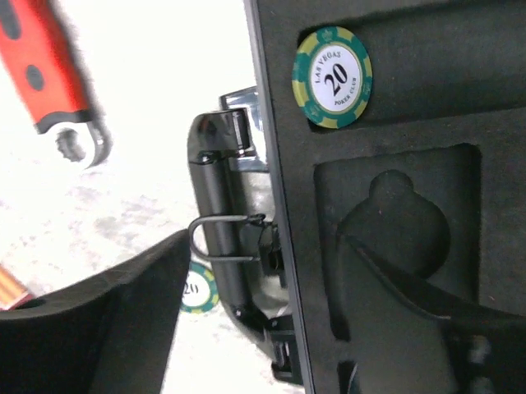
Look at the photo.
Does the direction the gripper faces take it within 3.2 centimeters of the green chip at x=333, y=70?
Nope.
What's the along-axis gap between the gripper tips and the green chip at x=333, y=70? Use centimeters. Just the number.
4.9
